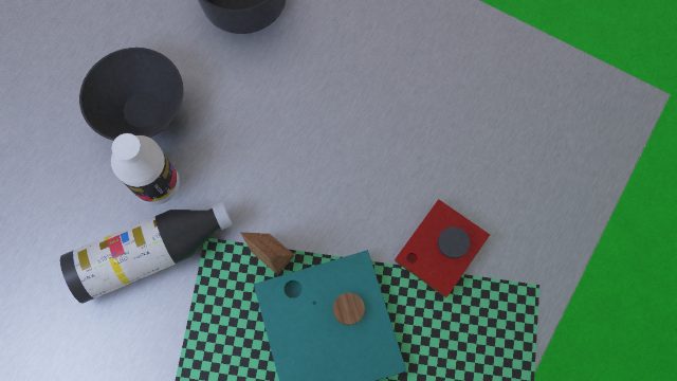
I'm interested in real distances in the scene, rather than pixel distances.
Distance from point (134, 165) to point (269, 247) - 170 mm
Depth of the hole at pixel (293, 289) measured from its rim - 14 mm
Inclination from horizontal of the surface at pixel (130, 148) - 0°
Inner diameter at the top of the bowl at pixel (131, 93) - 121 mm
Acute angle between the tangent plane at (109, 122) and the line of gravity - 40°
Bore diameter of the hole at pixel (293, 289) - 21 mm
